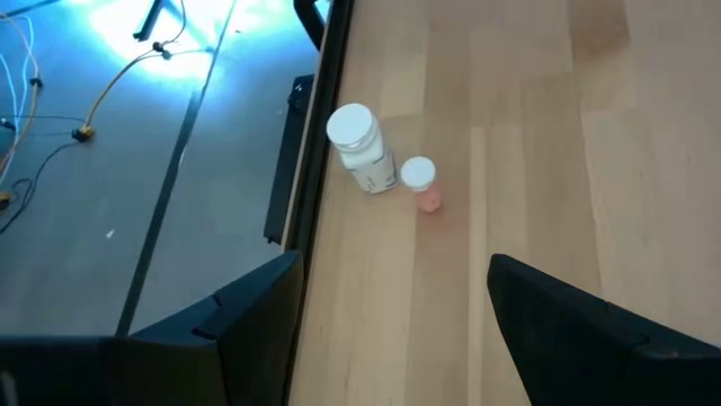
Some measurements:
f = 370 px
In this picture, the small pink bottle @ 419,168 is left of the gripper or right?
Right
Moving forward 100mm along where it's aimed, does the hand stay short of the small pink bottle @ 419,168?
Yes
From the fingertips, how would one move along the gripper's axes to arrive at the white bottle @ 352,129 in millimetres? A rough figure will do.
Left by 20mm, up by 14mm and forward by 197mm
